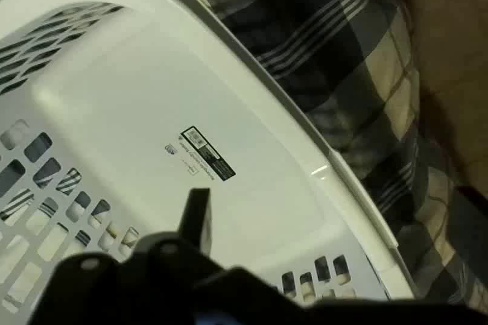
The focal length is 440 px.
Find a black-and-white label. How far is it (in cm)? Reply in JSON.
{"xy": [191, 134], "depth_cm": 62.2}
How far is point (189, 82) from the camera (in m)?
0.576
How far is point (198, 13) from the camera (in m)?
0.295
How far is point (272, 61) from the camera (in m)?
0.559
